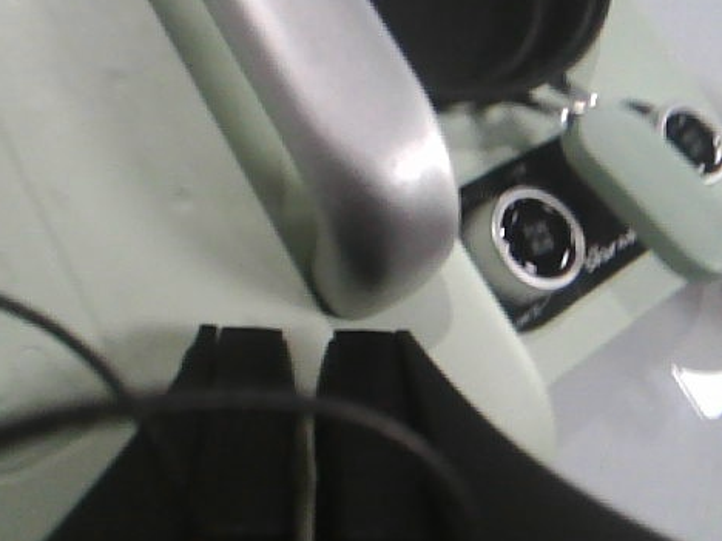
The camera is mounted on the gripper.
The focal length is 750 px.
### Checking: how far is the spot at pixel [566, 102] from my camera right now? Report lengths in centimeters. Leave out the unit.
26.9

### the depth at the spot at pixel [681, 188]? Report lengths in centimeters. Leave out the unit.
23.1

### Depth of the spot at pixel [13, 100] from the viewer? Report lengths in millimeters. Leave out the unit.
128

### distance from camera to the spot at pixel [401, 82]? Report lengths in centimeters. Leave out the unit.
11.1

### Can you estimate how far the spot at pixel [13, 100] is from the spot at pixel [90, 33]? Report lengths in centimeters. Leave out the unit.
1.9

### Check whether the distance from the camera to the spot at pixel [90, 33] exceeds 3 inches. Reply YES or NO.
YES

